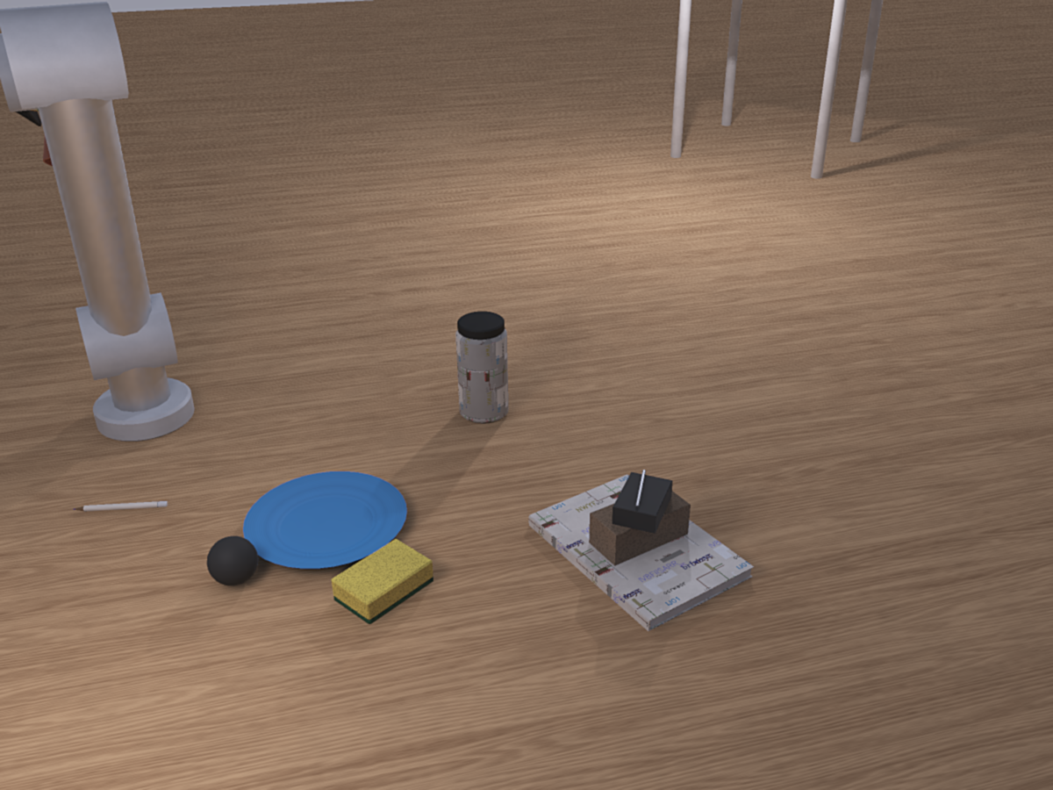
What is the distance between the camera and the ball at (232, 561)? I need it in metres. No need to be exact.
1.1

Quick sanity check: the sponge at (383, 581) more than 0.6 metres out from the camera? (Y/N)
Y

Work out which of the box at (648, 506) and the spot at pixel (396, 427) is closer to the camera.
box at (648, 506)

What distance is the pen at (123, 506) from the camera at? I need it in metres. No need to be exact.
1.3

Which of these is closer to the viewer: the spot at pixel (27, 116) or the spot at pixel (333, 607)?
spot at pixel (333, 607)

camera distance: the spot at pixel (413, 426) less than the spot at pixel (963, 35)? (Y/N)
Y

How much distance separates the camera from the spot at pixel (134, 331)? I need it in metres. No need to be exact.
1.3

